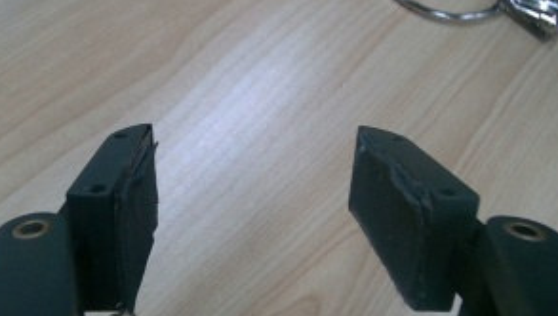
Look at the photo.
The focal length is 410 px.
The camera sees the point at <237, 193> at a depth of 18 centimeters.
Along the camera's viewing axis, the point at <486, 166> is 21 centimeters out.
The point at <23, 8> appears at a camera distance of 20 centimeters.
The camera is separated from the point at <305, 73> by 21 centimeters.
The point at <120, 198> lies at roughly 8 centimeters from the camera.
